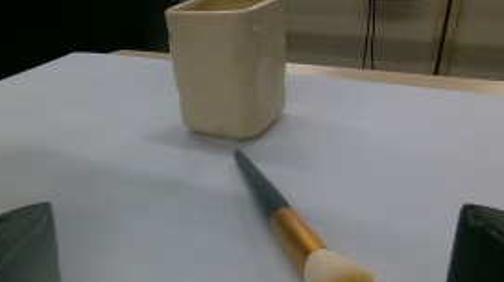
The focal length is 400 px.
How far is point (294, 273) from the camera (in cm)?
21.9
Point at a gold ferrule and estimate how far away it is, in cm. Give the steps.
Position in the image: (301, 242)
Endpoints: (284, 246), (308, 227)
Apparent size = √((308 − 284)² + (246 − 227)²) = 31 px
Real size ≈ 1.6 cm
Depth = focal length × real size ÷ apparent size = 400 × 1.6 ÷ 31 = 20.6 cm
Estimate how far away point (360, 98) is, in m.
0.405
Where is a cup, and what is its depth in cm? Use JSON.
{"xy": [226, 26], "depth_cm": 29.6}
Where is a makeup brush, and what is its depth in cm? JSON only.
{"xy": [336, 281], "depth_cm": 17.8}
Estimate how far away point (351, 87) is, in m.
0.432
